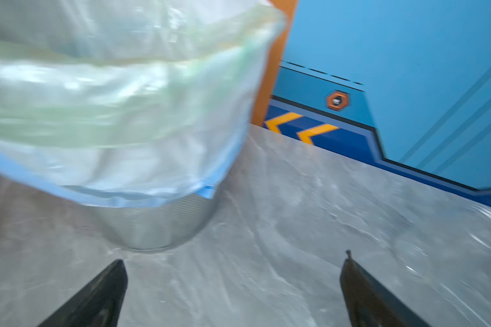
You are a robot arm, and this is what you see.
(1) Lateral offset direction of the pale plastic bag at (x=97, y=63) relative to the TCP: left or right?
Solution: I'm going with left.
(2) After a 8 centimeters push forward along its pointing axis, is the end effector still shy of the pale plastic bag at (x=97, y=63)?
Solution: No.
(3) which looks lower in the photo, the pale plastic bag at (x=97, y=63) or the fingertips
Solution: The fingertips are lower in the photo.
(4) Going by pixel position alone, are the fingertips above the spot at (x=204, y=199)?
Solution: No.
